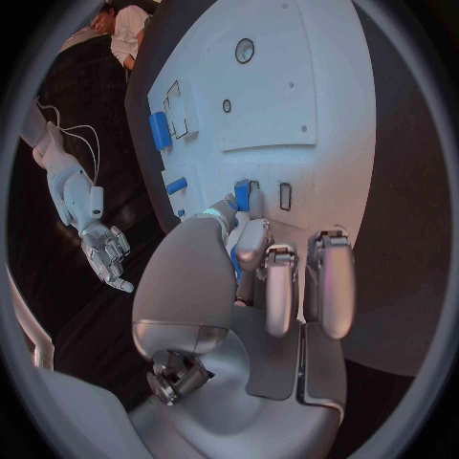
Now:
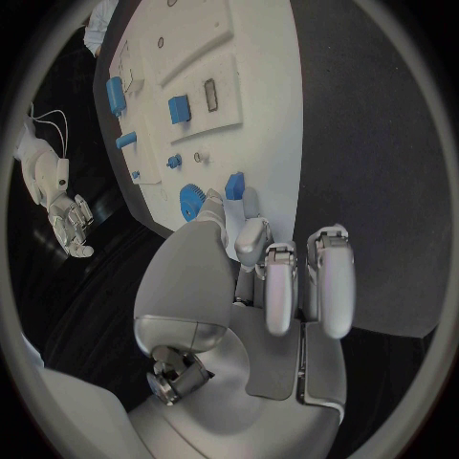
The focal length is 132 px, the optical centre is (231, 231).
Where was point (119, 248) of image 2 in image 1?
[142, 255]
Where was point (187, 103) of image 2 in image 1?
[257, 189]
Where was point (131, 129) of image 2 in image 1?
[178, 170]
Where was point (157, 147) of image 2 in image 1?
[210, 201]
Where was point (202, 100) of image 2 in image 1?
[273, 195]
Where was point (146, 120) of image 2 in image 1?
[199, 172]
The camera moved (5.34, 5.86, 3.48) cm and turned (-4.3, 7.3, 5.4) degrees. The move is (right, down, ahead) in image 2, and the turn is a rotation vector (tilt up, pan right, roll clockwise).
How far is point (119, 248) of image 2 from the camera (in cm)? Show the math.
Same point in image 1: (142, 255)
Lens distortion: too large to triangulate
Depth: about 73.6 cm
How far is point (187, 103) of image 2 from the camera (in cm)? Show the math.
Same point in image 1: (257, 189)
Lens distortion: too large to triangulate
Depth: about 11.2 cm
